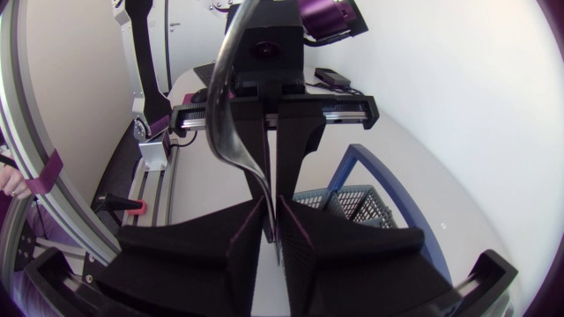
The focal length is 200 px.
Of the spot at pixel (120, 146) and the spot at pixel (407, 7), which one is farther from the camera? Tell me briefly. The spot at pixel (120, 146) is the farther one.
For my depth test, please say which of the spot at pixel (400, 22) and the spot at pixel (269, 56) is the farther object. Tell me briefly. The spot at pixel (400, 22) is more distant.
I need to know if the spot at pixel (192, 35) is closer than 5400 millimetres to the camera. Yes.
